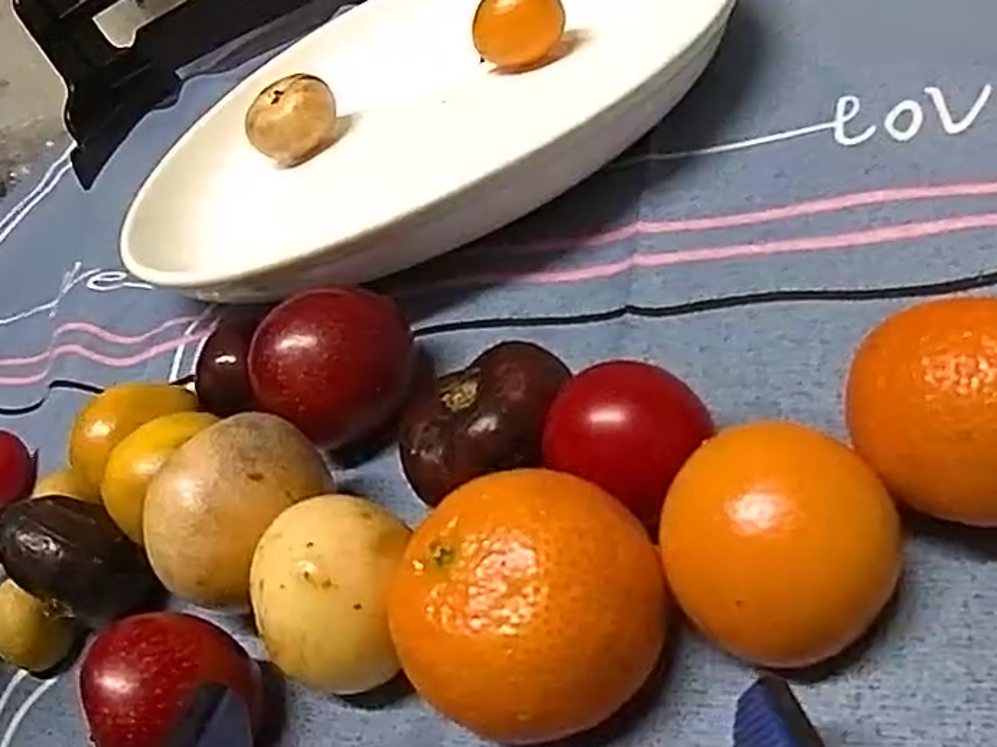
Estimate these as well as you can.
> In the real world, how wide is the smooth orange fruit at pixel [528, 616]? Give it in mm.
44 millimetres
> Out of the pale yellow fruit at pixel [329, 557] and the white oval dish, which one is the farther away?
the white oval dish
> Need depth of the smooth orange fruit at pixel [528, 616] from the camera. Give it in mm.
129 millimetres
